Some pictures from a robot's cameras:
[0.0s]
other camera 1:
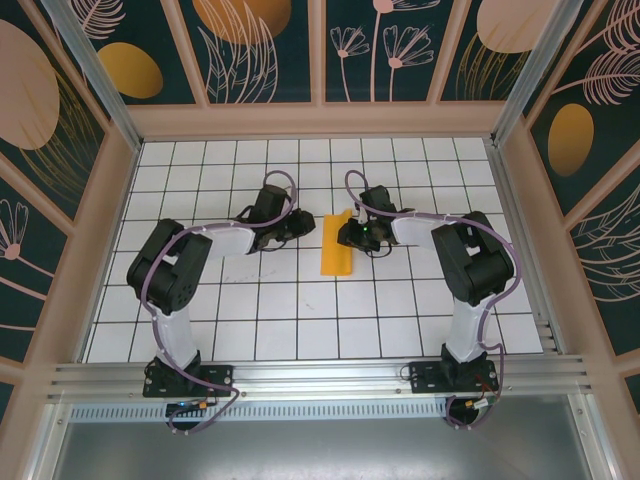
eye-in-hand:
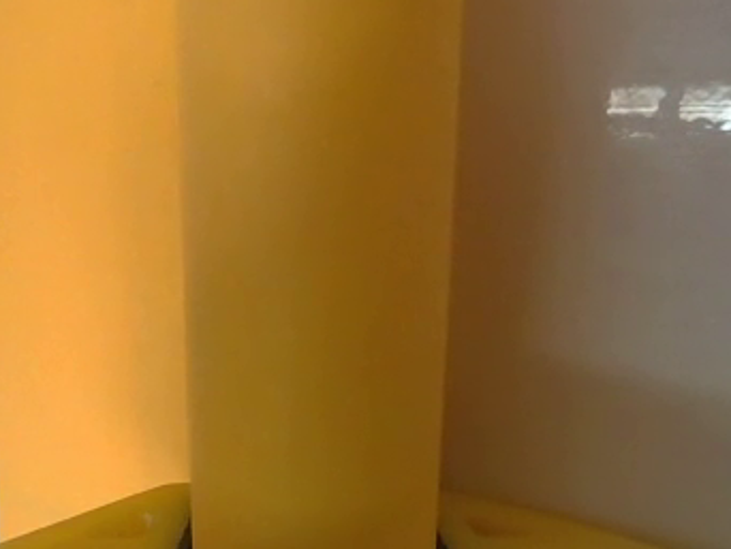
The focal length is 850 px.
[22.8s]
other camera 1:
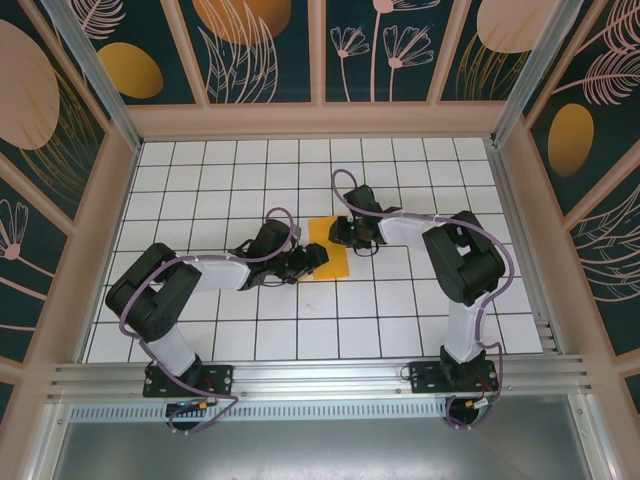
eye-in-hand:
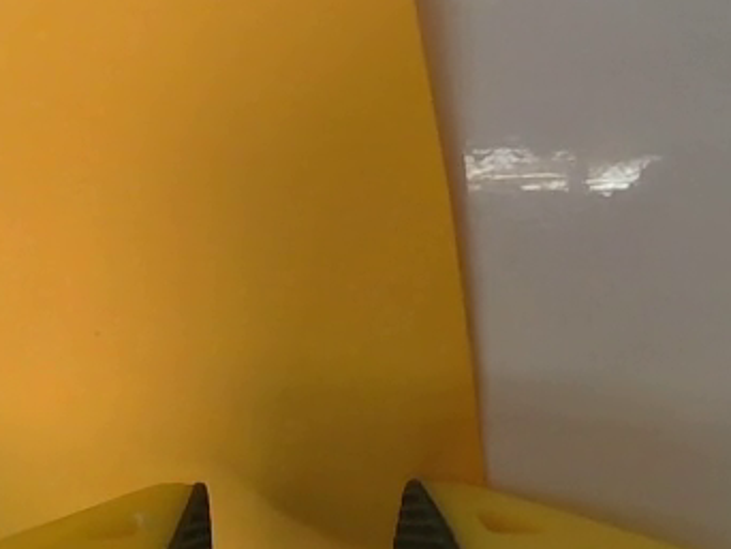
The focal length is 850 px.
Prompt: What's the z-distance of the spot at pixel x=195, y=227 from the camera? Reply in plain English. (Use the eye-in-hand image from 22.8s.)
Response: The spot at pixel x=195, y=227 is at a depth of 3.9 inches.

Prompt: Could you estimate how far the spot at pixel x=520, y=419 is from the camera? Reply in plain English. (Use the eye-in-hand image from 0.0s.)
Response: The spot at pixel x=520, y=419 appears at a camera distance of 3.3 inches.

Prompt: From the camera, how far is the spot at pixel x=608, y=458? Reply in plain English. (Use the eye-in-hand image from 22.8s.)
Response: The camera sees the spot at pixel x=608, y=458 at a depth of 3.4 inches.

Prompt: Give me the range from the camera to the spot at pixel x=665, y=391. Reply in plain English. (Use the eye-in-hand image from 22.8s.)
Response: From where the picture was taken, the spot at pixel x=665, y=391 is about 3.3 inches away.

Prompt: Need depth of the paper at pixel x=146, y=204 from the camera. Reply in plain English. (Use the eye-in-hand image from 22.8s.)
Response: The camera is separated from the paper at pixel x=146, y=204 by 4.0 inches.

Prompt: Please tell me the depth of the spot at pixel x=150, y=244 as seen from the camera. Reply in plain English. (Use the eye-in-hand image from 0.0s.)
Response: The distance from the camera to the spot at pixel x=150, y=244 comes out to 3.9 inches.

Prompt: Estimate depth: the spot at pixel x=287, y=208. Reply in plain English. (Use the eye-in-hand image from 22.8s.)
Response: The z-distance from the camera to the spot at pixel x=287, y=208 is 3.7 inches.

